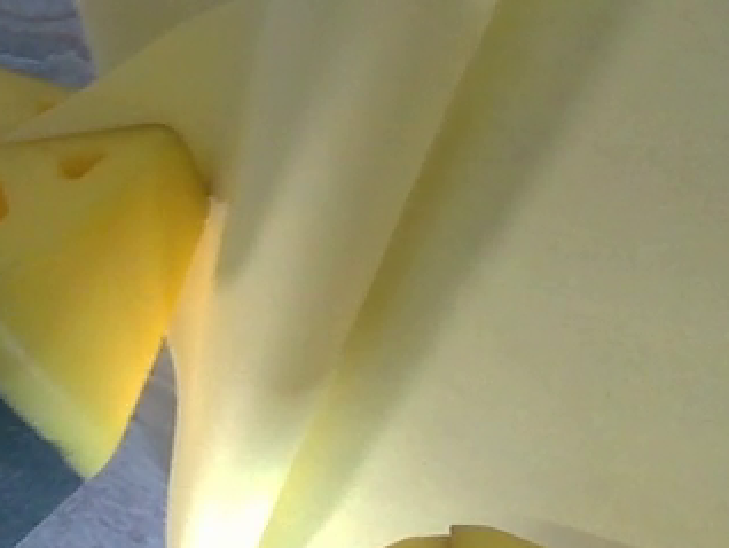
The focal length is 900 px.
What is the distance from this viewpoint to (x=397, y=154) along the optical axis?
0.10m

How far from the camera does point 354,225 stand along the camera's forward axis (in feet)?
0.33

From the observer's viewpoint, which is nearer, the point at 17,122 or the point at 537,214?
the point at 537,214

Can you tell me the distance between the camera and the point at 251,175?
109 mm

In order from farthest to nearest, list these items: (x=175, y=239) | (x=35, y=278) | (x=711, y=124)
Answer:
(x=175, y=239) → (x=35, y=278) → (x=711, y=124)

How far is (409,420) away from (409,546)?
25mm

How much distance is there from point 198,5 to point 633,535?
81mm

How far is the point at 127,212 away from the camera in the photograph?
4.17 inches

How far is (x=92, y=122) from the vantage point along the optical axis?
0.370ft

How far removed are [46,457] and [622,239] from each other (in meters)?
0.07

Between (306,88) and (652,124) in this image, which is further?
(306,88)

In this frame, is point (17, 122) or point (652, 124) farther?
point (17, 122)

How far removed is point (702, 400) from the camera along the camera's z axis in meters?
0.08

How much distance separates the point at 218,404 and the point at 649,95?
0.233 ft

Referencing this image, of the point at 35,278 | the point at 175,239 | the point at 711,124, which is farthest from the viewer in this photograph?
the point at 175,239

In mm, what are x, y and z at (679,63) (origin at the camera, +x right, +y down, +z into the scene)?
(27, -18, 75)

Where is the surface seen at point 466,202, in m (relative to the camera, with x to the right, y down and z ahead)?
(0.011, -0.008, 0.095)

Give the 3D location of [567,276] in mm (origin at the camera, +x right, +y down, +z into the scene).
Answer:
(21, 0, 89)

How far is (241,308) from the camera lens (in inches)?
4.47

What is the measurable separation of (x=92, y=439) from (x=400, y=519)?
4.0 cm

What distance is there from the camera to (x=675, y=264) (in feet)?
0.27

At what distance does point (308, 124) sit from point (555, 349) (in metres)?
0.04

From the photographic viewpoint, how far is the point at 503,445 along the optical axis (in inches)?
4.04
